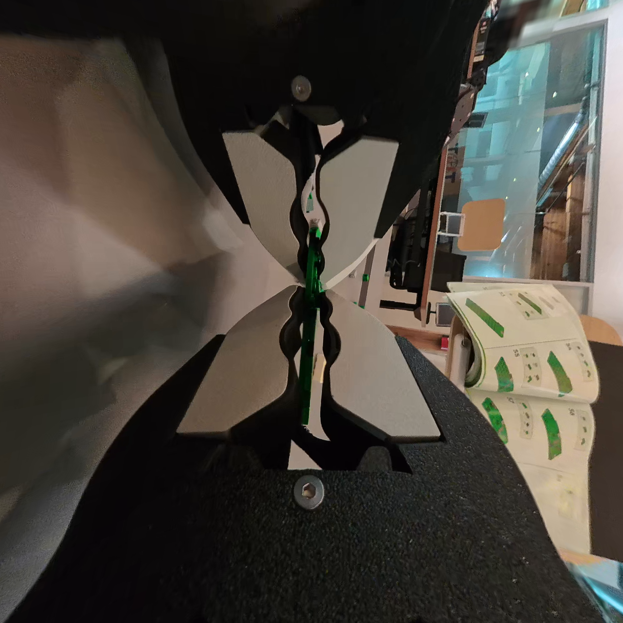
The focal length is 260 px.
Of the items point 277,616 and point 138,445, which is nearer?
point 277,616

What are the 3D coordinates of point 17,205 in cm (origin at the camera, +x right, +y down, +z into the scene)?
(-8.8, -3.2, 7.8)

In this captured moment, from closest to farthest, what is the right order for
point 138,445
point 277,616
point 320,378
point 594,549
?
point 277,616 → point 138,445 → point 320,378 → point 594,549

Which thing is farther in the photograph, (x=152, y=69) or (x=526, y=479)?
(x=526, y=479)

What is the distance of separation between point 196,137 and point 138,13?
40 millimetres

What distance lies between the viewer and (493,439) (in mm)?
63

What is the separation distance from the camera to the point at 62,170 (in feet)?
0.285

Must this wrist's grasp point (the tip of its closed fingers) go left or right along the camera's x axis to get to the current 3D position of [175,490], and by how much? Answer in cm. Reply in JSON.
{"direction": "left", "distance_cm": 2.6}

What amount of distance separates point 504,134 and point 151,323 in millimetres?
5413

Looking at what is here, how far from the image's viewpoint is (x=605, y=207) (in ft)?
10.233

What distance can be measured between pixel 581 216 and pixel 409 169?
4.796 meters

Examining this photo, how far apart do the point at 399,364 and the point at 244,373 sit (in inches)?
1.91

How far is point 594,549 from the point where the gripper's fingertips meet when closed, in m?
0.543

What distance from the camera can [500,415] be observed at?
0.360 m

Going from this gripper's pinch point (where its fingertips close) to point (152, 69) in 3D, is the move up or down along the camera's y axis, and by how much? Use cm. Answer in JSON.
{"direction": "up", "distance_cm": 9.0}

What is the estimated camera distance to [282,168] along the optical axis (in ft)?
0.332

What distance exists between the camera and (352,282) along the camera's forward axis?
1.307 ft

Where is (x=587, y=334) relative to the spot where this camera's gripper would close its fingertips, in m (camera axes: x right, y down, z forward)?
(0.413, 0.044, 0.249)

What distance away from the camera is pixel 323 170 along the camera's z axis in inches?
3.85

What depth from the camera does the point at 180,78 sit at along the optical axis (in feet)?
0.276

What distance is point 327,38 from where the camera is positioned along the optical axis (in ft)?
0.222

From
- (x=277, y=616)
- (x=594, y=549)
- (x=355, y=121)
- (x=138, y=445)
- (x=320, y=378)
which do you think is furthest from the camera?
(x=594, y=549)

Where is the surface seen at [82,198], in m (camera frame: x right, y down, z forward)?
(-0.081, -0.040, 0.092)

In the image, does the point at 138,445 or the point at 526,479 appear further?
the point at 526,479

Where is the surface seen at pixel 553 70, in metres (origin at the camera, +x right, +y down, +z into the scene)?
(3.443, -3.420, 3.716)

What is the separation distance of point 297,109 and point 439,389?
116mm

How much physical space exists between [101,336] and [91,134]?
0.074 metres
